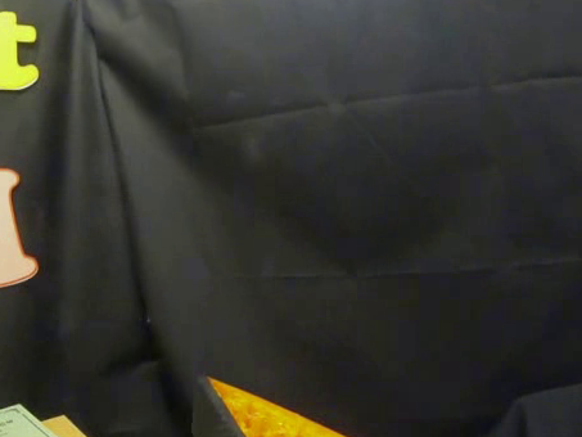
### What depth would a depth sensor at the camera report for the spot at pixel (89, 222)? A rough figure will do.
0.80m

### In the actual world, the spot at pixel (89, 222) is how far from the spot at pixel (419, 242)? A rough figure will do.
0.67m

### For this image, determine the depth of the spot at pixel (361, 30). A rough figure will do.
0.68m

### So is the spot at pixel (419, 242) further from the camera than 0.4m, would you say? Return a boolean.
True

